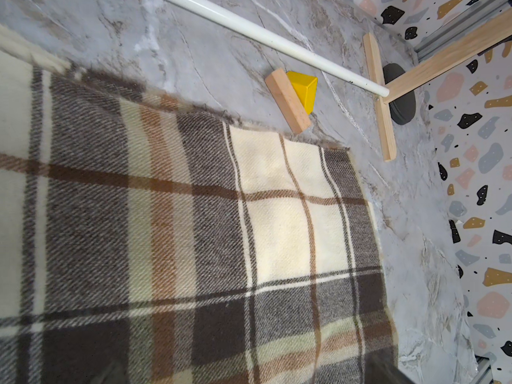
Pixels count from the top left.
Input: From this camera angle, which side of the wood block at pixel (277, 81) should you search to find the brown plaid scarf at pixel (143, 235): left or right?
Output: left
Input: Trimming one side off the image so that the brown plaid scarf at pixel (143, 235) stays in, which side goes, the left or right?
Output: right
Input: From the camera's view, which way should the gripper move to get away from the yellow block at pixel (304, 83): right or left?
Output: left
